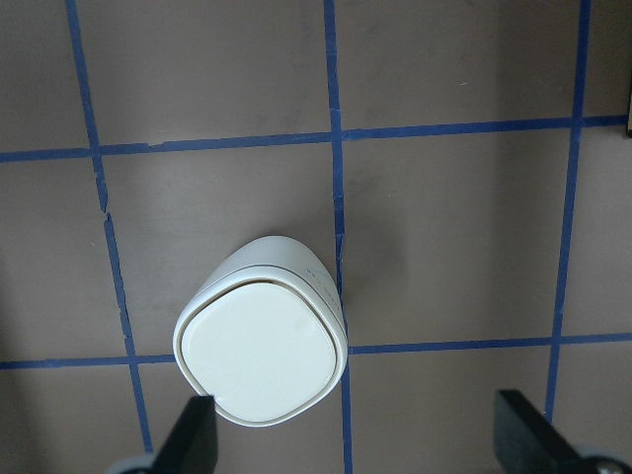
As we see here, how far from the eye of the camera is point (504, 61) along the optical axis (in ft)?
1.406

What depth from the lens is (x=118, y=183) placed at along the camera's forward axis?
465mm

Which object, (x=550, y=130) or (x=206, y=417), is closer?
(x=206, y=417)

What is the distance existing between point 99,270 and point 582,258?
0.515m

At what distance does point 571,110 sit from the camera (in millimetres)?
440

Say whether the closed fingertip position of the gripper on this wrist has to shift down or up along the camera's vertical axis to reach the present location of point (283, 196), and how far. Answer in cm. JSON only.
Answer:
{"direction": "up", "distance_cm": 9.9}

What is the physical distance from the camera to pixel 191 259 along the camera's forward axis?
48.7 centimetres

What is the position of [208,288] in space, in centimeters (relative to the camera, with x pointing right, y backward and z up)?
(-8.8, -35.7, -4.3)

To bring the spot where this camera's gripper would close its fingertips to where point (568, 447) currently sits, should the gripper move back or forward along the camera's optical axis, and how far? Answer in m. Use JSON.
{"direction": "back", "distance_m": 0.048}

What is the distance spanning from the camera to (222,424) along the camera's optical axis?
543mm

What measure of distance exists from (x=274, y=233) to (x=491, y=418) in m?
0.336

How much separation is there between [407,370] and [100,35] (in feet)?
1.535

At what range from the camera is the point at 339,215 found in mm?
472

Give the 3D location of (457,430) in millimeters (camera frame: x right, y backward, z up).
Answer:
(161, -541, -233)

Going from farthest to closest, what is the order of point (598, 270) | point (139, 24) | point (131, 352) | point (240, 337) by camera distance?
point (131, 352), point (598, 270), point (139, 24), point (240, 337)

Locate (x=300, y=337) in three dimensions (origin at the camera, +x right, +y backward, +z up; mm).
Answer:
(-17, -359, -81)

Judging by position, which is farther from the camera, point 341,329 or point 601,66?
point 601,66

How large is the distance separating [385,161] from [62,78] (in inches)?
12.69

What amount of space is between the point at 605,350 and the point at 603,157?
21.8cm

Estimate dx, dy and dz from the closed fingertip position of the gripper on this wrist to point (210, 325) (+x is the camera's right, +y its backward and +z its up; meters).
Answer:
(-0.097, -0.196, -0.011)

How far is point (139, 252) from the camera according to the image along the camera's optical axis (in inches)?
19.12

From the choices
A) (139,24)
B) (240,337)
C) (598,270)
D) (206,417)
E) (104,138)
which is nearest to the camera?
(206,417)

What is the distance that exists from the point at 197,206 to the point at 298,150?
121mm

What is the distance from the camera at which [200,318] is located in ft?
1.162

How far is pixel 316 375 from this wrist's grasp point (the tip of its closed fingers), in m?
0.217

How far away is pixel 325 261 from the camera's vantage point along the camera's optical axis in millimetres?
486

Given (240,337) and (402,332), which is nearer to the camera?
(240,337)
